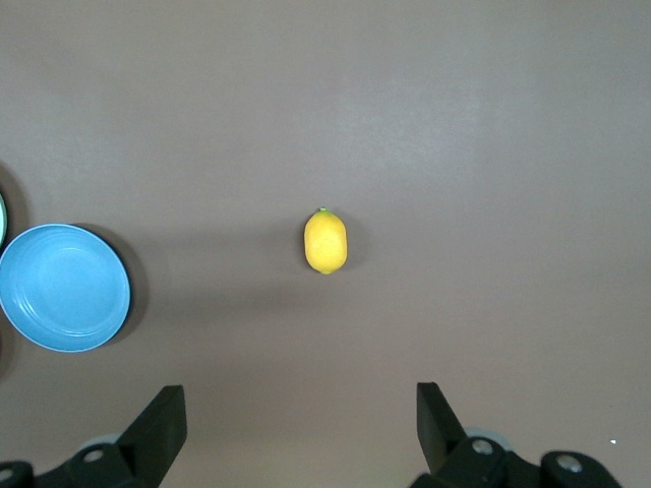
Q: I want to know how far the lemon is from the camera. I need it in centimetres.
A: 53.3
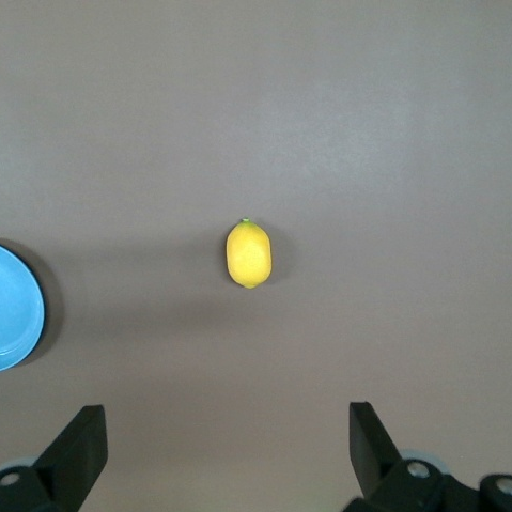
Q: I want to know how far the lemon is from the camera. I need it in centimetres.
A: 53.2
